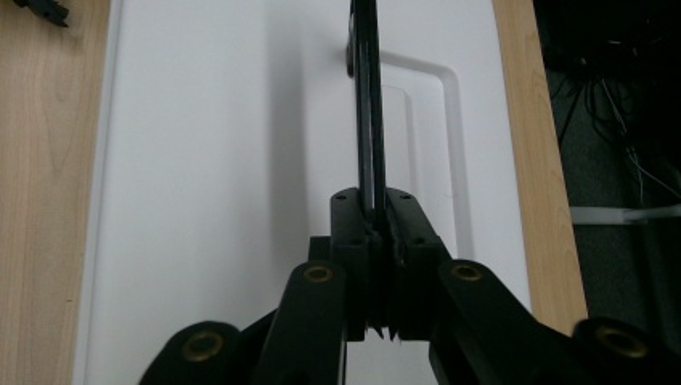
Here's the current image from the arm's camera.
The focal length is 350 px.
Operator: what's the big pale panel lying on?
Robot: a wooden surface
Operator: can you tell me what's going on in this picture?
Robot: a black gripper is holding a thin, dark object upright over a white panel on a wooden surface.
Operator: how far is it the spot at column 421, row 175 to the point at pixel column 367, row 97
Answer in centimetres. No need to be exact. Leave out the unit.
Robot: 23
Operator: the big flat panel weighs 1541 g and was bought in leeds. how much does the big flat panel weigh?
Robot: 1541 g
Operator: For this photo, is the spot at column 23, row 111 or the point at pixel column 367, row 97 closer to the camera?
Robot: point at pixel column 367, row 97
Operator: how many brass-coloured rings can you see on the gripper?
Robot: four
